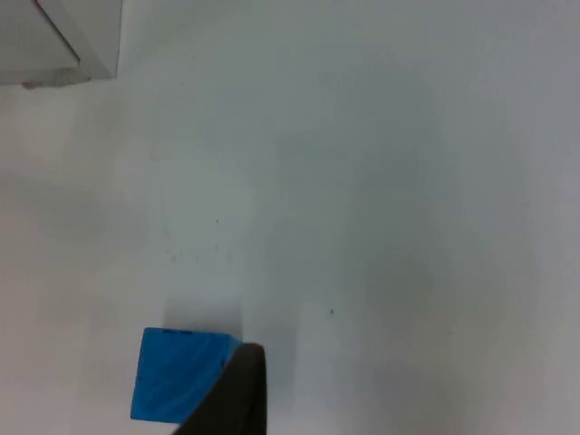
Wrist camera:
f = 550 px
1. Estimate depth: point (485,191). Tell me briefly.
Somewhere near 37.2 centimeters.
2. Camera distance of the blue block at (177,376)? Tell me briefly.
The depth is 30.3 centimeters.
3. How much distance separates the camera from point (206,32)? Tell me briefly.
About 42.9 centimeters from the camera.
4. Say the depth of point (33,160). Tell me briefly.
It's about 40.7 centimeters away.
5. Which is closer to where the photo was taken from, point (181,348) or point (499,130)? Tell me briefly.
Point (181,348), by the look of it.
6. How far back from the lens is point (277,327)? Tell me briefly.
It's roughly 35.5 centimeters from the lens.
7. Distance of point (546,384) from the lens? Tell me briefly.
It's about 33.2 centimeters away.
